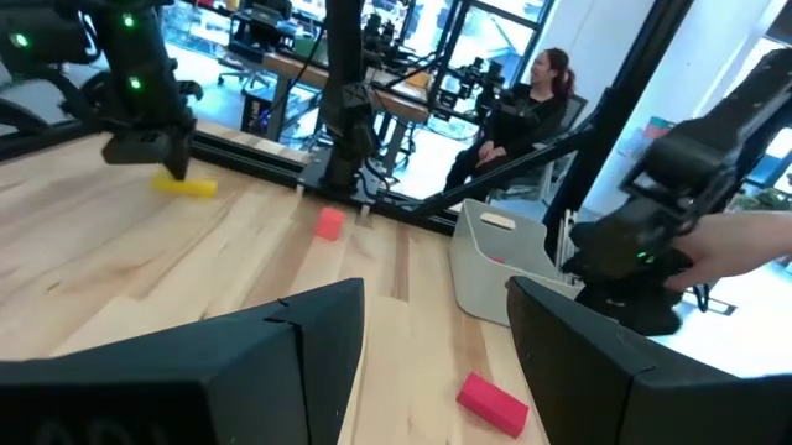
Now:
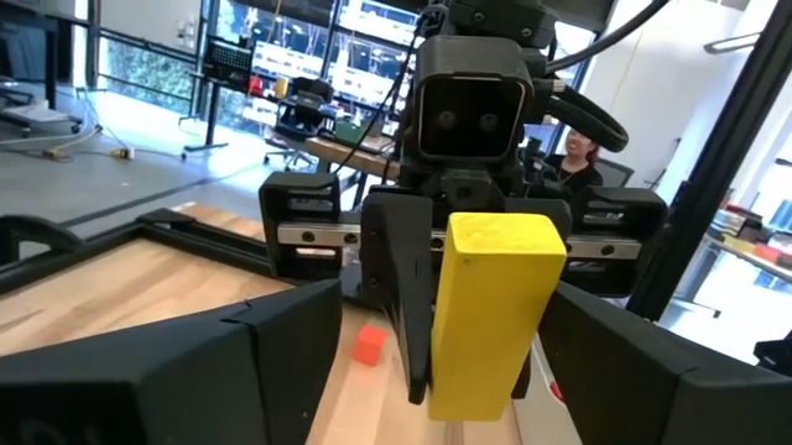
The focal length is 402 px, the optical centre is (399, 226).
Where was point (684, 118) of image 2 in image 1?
hidden
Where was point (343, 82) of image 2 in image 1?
[301, 1]
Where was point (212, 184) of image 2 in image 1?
hidden
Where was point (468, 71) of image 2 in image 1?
moved
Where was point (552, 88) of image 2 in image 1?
moved
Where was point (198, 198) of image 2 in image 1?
hidden
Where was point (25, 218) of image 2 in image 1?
out of view
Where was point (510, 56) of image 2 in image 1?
moved
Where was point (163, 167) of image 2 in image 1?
hidden
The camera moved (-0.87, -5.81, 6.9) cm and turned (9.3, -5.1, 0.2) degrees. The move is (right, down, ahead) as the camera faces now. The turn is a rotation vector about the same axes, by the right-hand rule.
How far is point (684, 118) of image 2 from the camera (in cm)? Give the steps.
Same point in image 1: hidden, so can't triangulate
Depth ≈ 370.8 cm
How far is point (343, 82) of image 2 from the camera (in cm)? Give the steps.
Same point in image 1: (301, 1)
Lens distortion: small
Without the rotation = (301, 1) rotated by (-9.3, 5.1, -0.2) degrees = (343, 83)
Disparity in y = 83 - 82 = 1 px, too small to triangulate
Depth ≈ 412.8 cm
